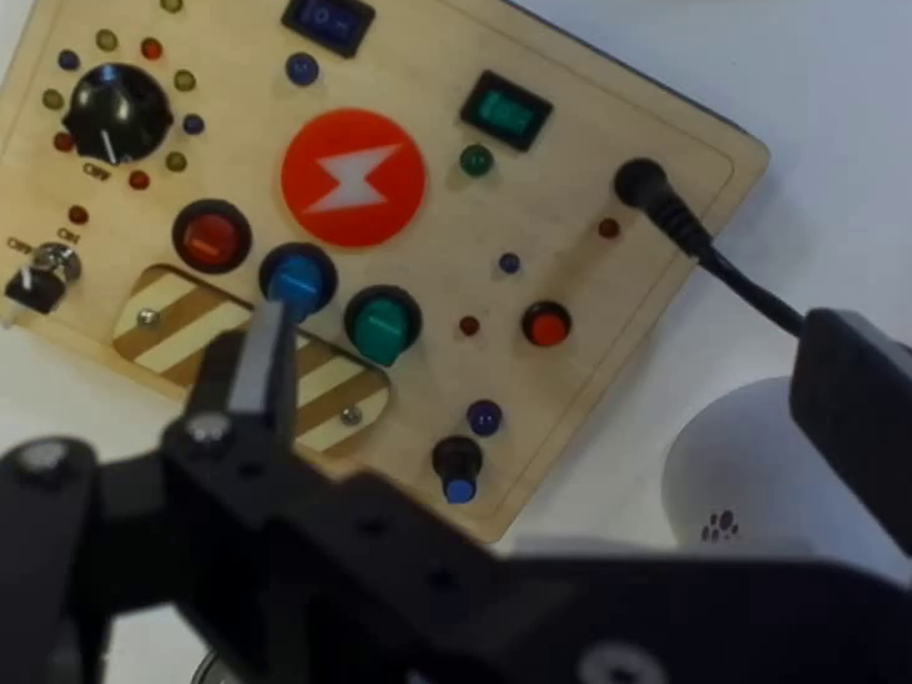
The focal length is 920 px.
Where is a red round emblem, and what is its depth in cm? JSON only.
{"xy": [352, 177], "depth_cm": 24.9}
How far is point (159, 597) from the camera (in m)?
0.116
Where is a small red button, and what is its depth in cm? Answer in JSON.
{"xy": [547, 325], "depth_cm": 25.6}
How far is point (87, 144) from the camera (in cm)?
23.7
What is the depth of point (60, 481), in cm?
10.4
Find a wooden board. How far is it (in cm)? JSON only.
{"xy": [231, 110], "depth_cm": 24.6}
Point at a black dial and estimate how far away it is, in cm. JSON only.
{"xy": [116, 112], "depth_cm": 23.7}
